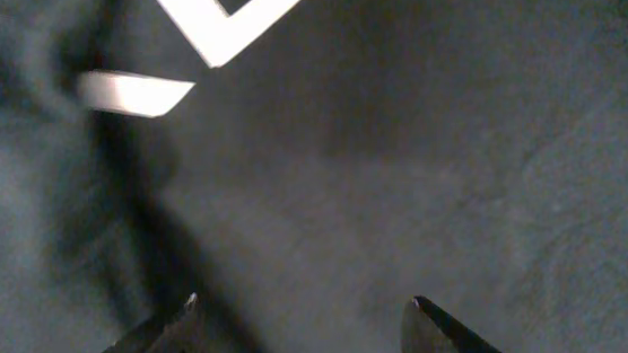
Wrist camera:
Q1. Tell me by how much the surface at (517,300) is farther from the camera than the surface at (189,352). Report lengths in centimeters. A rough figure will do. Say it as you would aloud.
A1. seven centimetres

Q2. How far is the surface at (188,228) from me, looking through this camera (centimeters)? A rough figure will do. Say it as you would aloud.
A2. fourteen centimetres

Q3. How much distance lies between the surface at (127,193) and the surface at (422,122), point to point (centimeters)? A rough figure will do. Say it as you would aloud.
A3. twelve centimetres

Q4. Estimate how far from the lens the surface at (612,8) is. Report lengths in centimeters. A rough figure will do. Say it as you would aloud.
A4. fifteen centimetres

